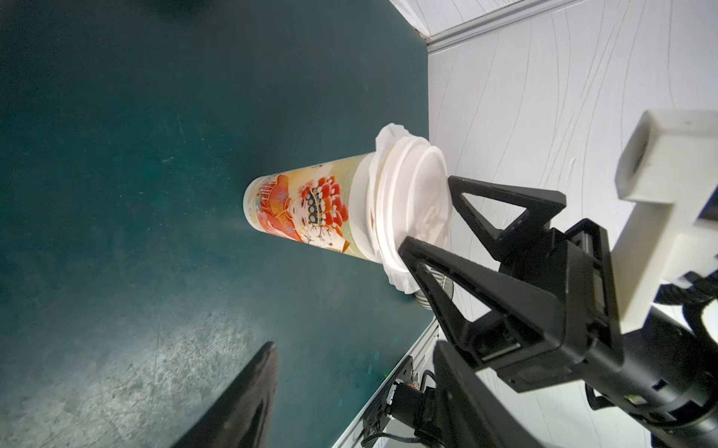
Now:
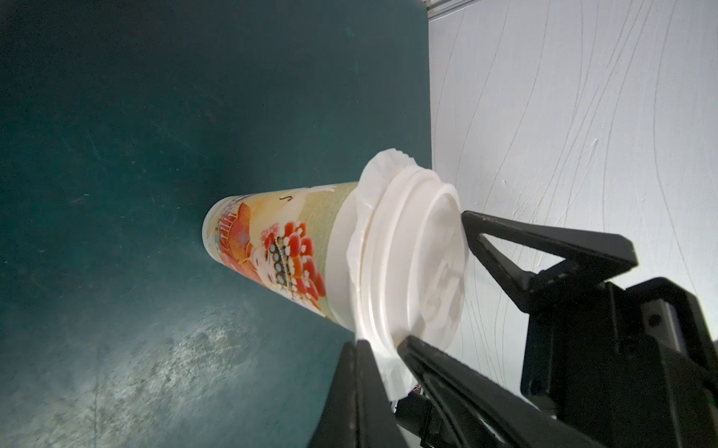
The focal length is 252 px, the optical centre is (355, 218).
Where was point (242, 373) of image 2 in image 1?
[263, 326]
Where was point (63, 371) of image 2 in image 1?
[143, 286]
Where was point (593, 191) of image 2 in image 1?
[573, 203]
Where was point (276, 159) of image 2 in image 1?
[300, 152]
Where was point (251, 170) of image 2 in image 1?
[282, 158]
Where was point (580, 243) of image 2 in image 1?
[530, 194]
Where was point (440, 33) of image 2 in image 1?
[438, 65]
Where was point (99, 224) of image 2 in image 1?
[177, 180]
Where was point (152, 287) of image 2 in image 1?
[206, 236]
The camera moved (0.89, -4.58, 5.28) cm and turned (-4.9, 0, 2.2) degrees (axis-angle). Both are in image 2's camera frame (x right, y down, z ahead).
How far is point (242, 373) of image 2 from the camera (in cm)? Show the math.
Same point in image 1: (263, 326)
Lens distortion: small, but non-square pixels can throw off triangulation
Estimated depth ≈ 24.2 cm
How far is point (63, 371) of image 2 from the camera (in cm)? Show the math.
Same point in image 1: (143, 286)
Lens distortion: small, but non-square pixels can throw off triangulation
Estimated depth ≈ 15.0 cm
